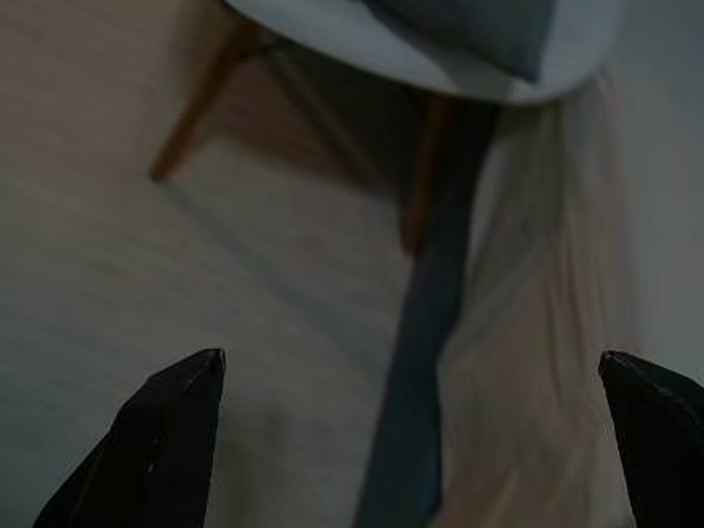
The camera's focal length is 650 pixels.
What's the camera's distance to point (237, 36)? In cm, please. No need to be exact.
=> I'd say 71 centimetres.
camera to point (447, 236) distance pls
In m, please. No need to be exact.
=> About 0.82 metres from the camera.
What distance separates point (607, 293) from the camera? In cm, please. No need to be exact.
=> Looks like 48 centimetres.
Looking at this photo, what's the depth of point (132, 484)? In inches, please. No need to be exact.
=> It's about 3 inches away.
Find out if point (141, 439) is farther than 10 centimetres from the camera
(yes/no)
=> No.
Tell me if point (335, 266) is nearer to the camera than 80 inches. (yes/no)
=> Yes.
